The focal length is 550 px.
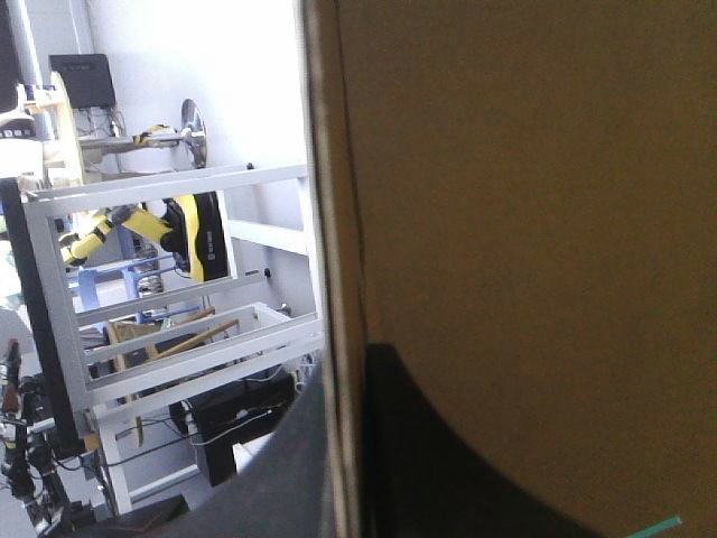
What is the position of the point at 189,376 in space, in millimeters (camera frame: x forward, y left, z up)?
(1737, 512, -421)

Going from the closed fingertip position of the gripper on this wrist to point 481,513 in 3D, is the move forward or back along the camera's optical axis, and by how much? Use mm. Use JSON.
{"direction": "back", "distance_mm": 59}

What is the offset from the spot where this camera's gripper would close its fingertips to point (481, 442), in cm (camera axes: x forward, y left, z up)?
(5.1, -3.7, -3.0)

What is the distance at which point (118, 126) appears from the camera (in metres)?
4.396

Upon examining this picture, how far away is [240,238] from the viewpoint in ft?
8.714

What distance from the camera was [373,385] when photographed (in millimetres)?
98

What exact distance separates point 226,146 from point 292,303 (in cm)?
92.6

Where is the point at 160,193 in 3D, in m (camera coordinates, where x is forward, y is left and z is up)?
(1.582, 0.549, 0.137)

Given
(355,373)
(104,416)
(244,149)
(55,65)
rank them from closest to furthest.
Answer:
(355,373), (104,416), (244,149), (55,65)

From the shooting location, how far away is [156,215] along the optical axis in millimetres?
3094

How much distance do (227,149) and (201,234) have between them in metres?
0.459

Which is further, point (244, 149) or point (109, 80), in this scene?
point (109, 80)

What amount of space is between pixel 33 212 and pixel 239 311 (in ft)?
4.262

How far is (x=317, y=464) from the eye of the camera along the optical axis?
2.91 inches

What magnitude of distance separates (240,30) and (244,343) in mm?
1407

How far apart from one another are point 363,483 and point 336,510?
0.037m

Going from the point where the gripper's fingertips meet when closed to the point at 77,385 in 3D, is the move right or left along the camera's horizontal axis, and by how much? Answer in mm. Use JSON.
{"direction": "left", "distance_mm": 736}

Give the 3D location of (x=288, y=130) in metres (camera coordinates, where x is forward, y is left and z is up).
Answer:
(2.242, 0.265, 0.449)

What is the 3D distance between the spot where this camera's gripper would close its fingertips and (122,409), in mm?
1745

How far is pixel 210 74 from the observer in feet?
9.248

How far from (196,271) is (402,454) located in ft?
9.515

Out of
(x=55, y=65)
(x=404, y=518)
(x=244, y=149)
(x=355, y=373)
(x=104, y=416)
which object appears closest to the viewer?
(x=404, y=518)

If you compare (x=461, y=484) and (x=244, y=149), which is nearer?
(x=461, y=484)

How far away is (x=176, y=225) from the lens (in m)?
3.057

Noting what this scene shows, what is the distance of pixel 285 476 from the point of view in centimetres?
7.1

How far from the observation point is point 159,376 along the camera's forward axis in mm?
1629

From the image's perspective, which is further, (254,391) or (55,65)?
(55,65)
